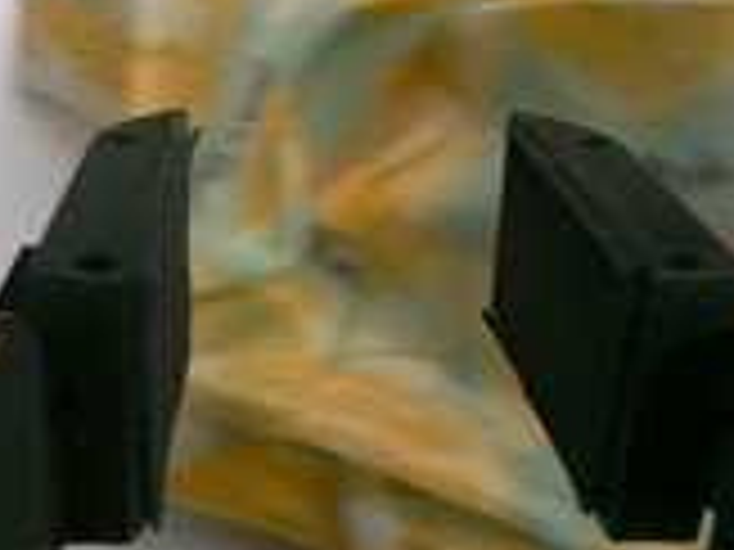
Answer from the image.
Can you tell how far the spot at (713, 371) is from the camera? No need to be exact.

It's roughly 81 mm from the lens.

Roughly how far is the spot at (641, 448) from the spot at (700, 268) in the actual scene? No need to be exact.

It's about 16 mm.

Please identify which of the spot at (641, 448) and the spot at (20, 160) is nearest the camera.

The nearer one is the spot at (641, 448).

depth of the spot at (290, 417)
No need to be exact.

144 mm, roughly.

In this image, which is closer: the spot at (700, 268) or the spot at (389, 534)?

Pretty sure it's the spot at (700, 268).

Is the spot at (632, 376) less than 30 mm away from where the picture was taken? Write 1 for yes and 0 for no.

0

